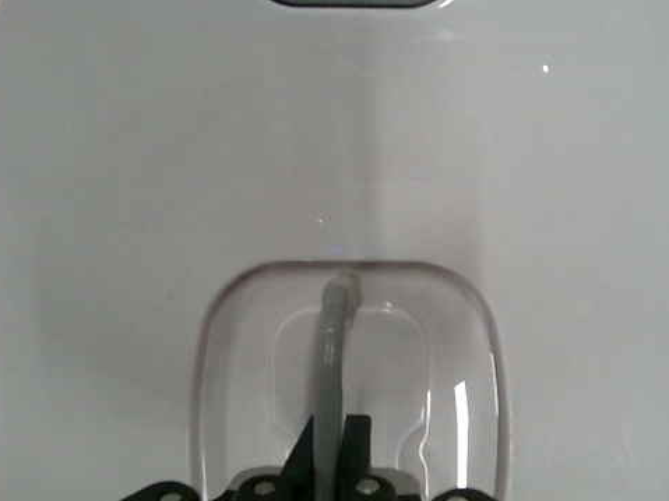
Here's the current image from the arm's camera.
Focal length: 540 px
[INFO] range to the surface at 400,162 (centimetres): 15.4
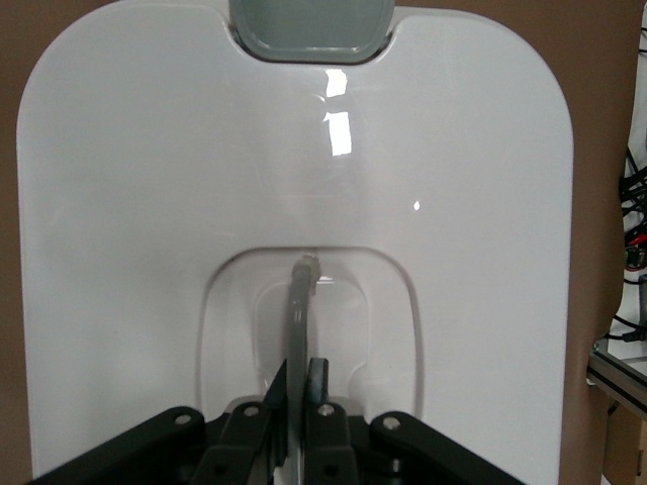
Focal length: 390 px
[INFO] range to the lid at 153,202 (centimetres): 15.4
